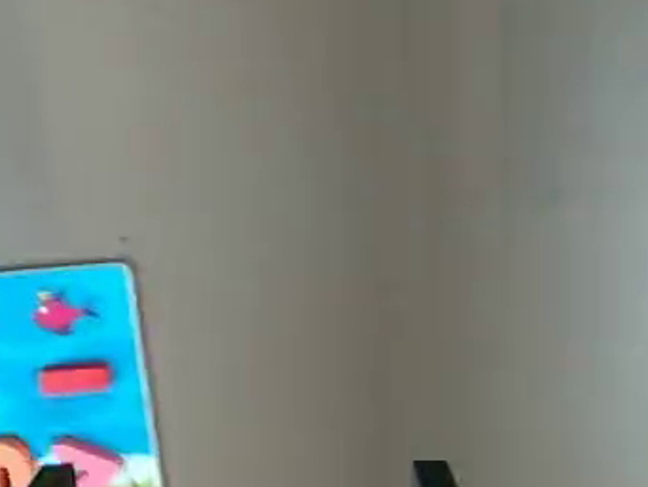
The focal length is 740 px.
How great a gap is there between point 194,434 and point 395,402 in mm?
99

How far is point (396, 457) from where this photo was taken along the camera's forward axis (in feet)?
1.190

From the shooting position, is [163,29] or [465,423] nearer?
[163,29]

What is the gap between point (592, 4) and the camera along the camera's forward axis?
32.0cm

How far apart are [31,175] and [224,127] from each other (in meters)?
0.092

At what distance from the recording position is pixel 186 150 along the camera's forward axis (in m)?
0.329

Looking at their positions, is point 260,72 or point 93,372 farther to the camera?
point 93,372

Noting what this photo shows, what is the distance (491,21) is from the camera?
0.320m

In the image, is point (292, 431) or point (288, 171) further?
point (292, 431)

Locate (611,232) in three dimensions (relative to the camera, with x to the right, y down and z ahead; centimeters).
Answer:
(13.1, -0.5, 34.2)

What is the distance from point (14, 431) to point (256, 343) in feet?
0.417

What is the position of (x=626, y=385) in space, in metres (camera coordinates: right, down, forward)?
(0.144, 0.068, 0.358)

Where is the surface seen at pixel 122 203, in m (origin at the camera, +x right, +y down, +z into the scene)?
(-0.093, -0.018, 0.333)

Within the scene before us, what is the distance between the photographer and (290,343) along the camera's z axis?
34.9 cm

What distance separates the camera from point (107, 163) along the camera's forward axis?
1.080 ft

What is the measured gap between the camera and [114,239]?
33.7cm

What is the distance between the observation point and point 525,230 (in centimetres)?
34.1

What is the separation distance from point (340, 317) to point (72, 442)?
0.144 metres

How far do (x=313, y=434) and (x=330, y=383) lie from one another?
0.028 metres

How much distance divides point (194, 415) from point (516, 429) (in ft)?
0.512

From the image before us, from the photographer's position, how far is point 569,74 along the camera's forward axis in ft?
1.070
